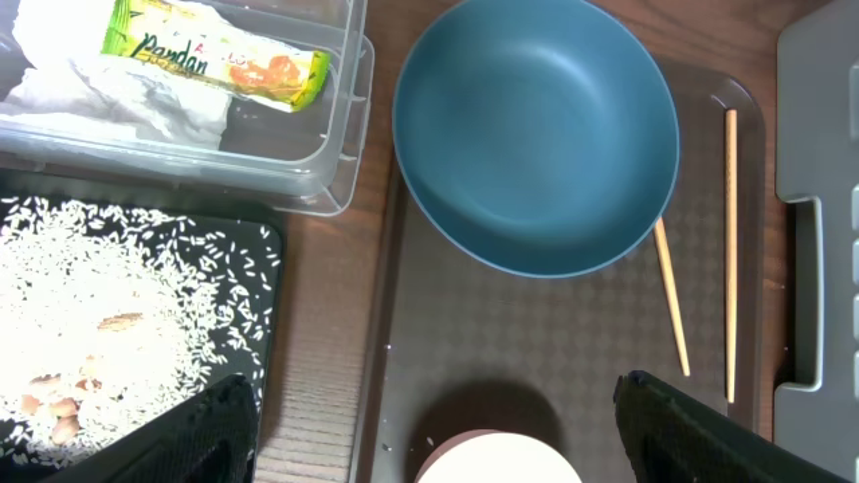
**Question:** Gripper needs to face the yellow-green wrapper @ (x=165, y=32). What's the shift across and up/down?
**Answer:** left: 177mm, then up: 71mm

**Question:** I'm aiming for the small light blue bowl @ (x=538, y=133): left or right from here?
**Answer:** right

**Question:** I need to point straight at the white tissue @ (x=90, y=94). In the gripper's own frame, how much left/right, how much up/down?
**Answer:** left: 213mm, then up: 37mm

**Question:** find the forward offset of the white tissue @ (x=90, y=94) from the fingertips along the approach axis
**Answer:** 210mm

